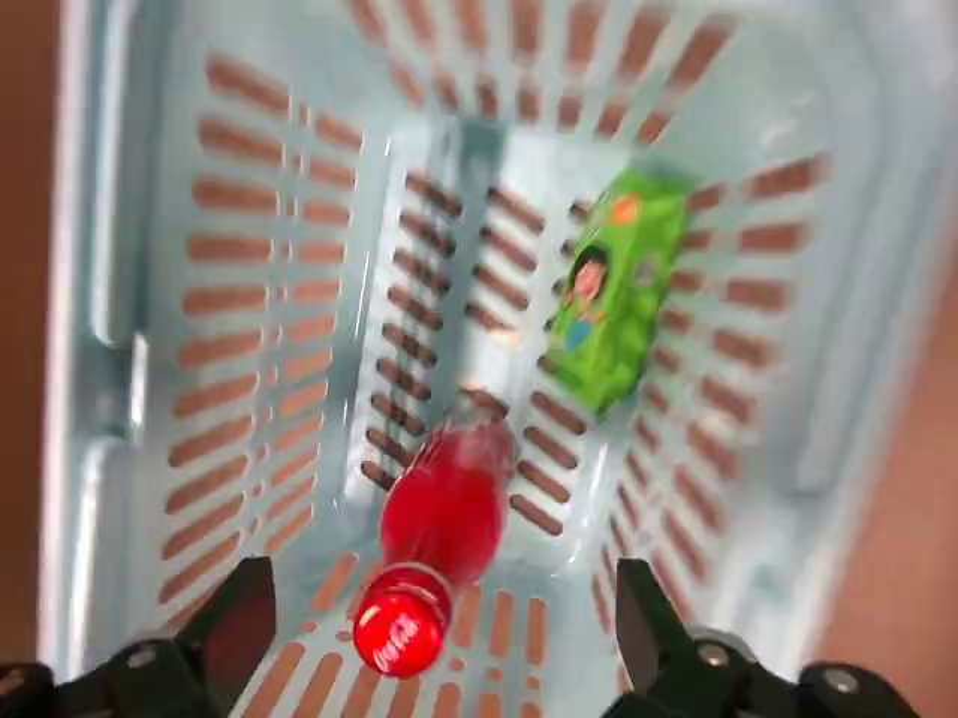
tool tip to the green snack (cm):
16.7
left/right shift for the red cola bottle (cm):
0.5 left
